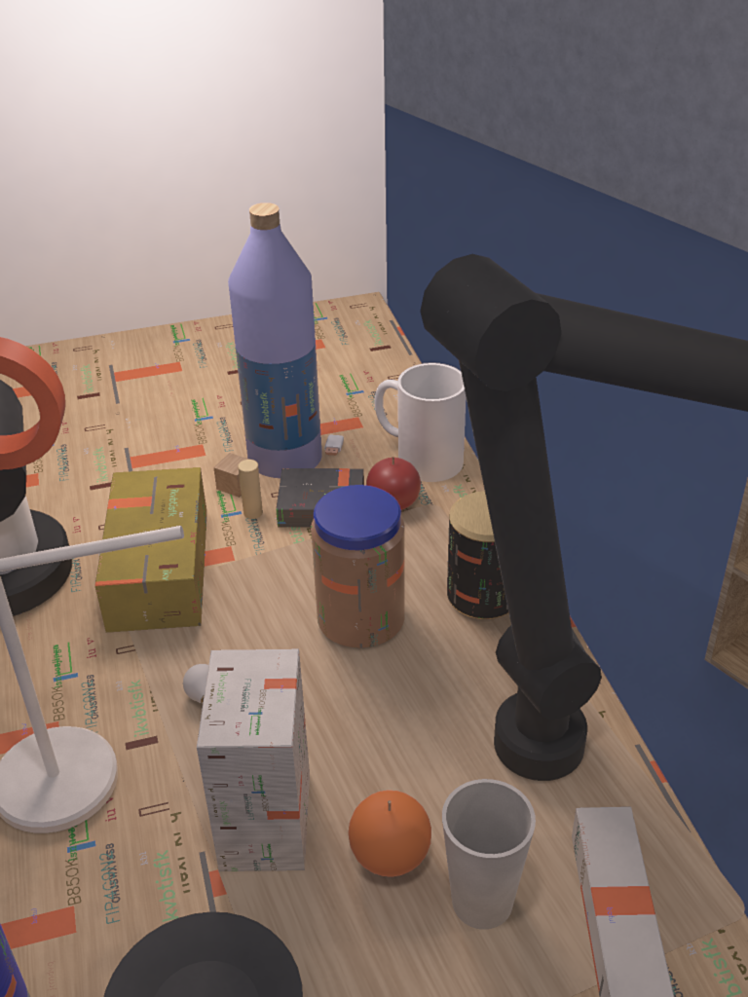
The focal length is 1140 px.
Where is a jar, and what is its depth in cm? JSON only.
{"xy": [358, 566], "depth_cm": 103.0}
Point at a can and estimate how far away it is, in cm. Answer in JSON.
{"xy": [473, 561], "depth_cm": 108.2}
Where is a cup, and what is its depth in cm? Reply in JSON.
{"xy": [486, 830], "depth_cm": 87.6}
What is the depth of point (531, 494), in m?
0.773
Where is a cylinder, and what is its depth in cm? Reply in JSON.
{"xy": [250, 489], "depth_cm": 123.3}
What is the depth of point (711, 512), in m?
2.713
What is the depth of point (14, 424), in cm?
108.4
